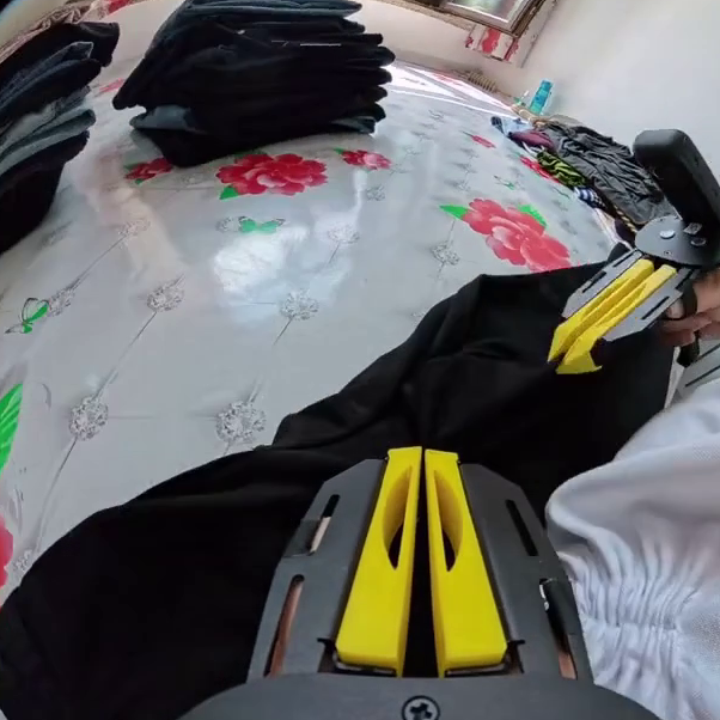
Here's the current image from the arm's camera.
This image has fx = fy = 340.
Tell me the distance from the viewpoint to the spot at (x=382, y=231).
Close to 40.6 cm.
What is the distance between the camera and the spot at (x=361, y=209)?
The spot at (x=361, y=209) sits about 42.8 cm away.
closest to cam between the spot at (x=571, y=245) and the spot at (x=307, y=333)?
That's the spot at (x=307, y=333).
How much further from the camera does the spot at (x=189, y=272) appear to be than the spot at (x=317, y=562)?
Around 24.3 cm deeper.
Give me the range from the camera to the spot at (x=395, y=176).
51.4 cm, roughly.
